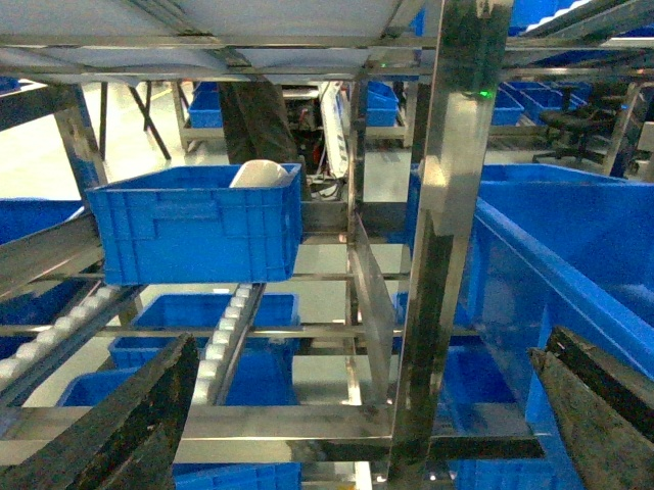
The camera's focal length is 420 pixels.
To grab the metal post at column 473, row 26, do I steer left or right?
Right.
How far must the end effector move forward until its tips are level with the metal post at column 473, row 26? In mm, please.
177 millimeters.
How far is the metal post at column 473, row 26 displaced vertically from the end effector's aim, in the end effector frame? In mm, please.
Up by 64 millimeters.
